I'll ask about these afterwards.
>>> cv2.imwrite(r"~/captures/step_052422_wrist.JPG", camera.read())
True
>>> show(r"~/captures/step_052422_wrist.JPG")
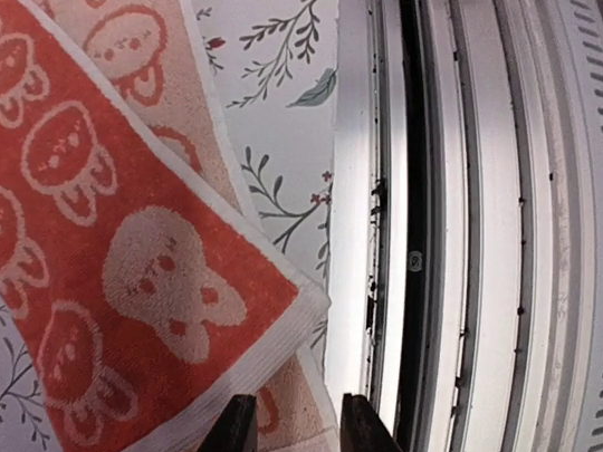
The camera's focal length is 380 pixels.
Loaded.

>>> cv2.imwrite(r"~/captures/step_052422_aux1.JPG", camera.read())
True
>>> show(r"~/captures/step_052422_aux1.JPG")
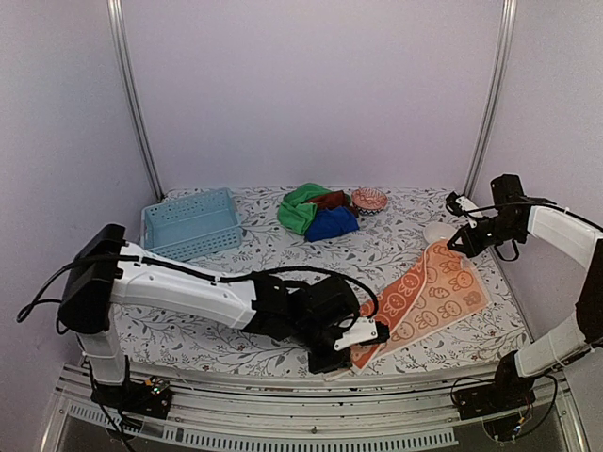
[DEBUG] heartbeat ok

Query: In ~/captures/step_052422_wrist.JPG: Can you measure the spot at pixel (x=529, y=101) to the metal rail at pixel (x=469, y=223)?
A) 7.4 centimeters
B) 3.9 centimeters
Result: A
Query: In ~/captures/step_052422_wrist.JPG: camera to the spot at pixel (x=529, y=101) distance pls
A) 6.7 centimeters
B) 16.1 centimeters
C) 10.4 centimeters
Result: B
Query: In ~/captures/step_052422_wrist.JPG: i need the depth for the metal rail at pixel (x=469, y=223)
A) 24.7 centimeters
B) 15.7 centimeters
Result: B
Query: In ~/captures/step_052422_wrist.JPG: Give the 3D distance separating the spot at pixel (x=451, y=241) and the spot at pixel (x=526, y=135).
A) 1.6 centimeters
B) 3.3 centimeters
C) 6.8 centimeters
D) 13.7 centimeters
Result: C
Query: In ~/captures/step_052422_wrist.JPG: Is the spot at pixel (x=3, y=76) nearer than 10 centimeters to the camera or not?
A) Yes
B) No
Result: B
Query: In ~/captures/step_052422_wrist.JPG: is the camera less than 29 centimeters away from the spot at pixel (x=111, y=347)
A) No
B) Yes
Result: B
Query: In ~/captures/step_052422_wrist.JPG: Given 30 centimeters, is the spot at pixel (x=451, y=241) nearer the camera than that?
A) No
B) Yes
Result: B
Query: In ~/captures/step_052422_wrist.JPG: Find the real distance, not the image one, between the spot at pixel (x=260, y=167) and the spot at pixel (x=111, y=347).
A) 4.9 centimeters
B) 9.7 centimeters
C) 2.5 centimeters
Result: B
